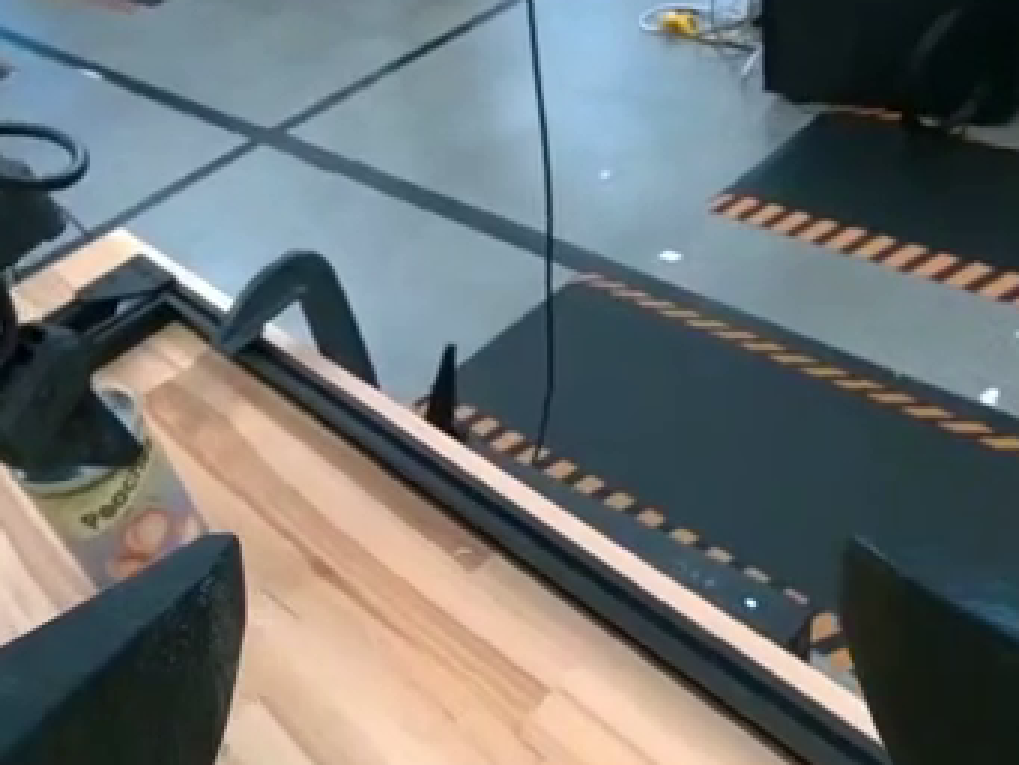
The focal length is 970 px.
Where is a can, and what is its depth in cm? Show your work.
Pixel: (124, 518)
Opposite edges: (55, 528), (162, 452)
Apparent span = √((162 - 55)² + (528 - 452)²) = 131 px
Real span ≈ 6.3 cm
Depth = focal length × real span / apparent span = 970 × 6.3 / 131 = 46.6 cm
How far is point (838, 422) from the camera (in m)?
1.616
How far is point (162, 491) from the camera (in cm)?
48.1
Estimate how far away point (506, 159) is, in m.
2.614
